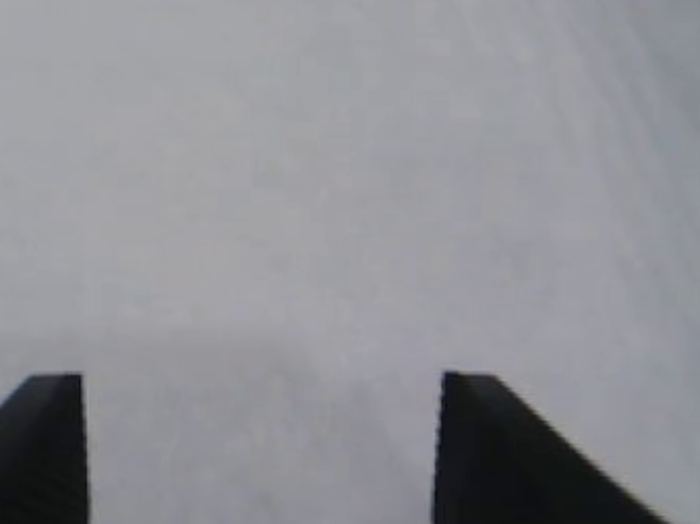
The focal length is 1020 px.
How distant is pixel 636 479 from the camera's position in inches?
8.37

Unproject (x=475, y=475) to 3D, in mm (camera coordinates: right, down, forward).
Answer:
(12, 21, 107)

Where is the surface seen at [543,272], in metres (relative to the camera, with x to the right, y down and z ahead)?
(0.043, 0.002, 0.234)

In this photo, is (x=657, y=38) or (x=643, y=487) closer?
(x=643, y=487)

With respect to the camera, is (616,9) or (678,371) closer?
(678,371)

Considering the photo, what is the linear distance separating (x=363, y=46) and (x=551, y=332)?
0.283 ft

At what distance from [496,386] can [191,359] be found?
100mm

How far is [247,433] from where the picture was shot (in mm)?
198

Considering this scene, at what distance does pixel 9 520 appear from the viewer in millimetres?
86

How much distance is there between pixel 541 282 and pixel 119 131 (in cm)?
10.0

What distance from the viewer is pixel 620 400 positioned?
22.1 cm

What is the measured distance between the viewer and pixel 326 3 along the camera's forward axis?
26.4 cm

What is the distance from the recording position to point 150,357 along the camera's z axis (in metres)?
0.202

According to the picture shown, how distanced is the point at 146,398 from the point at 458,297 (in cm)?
7.1

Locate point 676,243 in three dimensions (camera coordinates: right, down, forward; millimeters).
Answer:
(75, -5, 246)

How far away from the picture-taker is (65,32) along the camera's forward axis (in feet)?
0.789

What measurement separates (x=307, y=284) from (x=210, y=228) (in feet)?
0.080

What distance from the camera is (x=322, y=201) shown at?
230 millimetres

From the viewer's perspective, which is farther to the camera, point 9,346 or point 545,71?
point 545,71

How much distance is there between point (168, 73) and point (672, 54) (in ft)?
0.444

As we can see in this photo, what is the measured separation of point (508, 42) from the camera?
27.0cm
